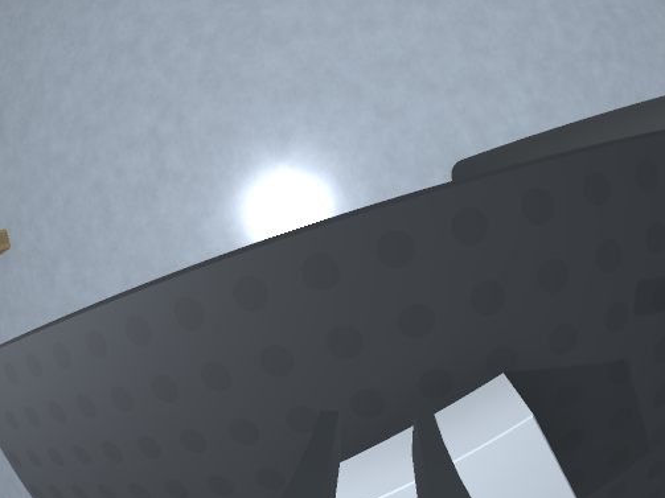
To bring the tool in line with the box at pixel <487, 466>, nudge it right.
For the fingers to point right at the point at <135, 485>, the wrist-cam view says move down.
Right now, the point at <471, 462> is 0.08 m from the gripper tips.
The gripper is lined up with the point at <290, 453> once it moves 0.05 m left and 0.08 m down.
